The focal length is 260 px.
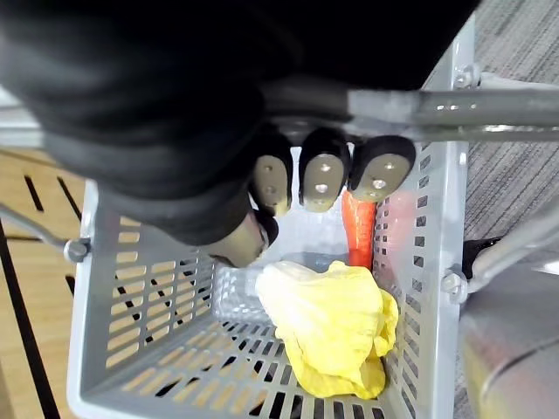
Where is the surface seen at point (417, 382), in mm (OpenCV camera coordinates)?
(91, 103, 166)

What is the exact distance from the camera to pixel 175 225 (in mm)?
69

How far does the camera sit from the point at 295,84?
63 mm

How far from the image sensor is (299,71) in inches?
2.37

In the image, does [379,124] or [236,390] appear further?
[236,390]

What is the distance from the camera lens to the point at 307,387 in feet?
0.753

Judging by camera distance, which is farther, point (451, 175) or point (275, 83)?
point (451, 175)

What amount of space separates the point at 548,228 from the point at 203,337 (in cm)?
31.0

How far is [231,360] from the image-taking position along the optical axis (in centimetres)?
27.8

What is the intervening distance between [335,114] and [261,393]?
23.8 cm

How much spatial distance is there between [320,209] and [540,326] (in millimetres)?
121

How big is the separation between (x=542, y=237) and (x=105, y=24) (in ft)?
0.477

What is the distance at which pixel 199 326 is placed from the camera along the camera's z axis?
0.330m

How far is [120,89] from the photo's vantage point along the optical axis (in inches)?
1.65

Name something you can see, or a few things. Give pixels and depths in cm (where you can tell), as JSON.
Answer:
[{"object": "yellow leafy vegetable", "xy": [327, 328]}, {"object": "orange carrot", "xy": [358, 230], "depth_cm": 31.4}, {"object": "grey basket", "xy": [140, 296], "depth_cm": 25.2}, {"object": "metal handle", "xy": [453, 110], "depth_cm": 6.5}]

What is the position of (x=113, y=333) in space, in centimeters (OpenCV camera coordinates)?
(-13.7, 9.9, 22.8)

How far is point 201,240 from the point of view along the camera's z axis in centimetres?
8.0

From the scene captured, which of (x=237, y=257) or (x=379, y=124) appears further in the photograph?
(x=237, y=257)
